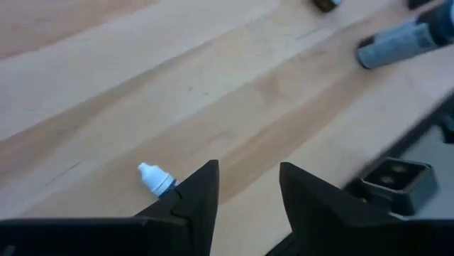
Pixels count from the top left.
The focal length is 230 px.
> In tool terms, how much left/right and up/down until the tool tip points at the blue cap? Answer in cm. Round it.
left by 6, down by 3
> How far past the fingertips, in the pointing direction, is the blue cap? Answer in cm. Round it.
5
